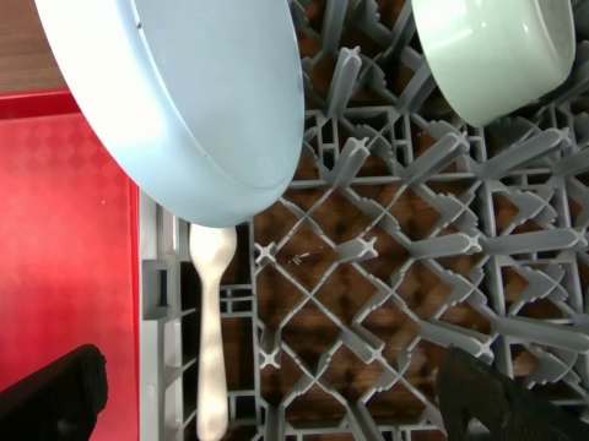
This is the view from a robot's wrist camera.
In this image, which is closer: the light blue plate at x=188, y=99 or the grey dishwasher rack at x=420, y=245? The light blue plate.
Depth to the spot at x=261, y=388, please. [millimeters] 280 mm.
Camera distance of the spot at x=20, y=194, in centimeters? 29.4 cm.
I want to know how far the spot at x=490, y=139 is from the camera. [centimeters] 30.4 cm.
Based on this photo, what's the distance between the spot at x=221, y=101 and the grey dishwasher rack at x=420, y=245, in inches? 6.9 in.
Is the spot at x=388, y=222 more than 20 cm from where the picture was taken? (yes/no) Yes.
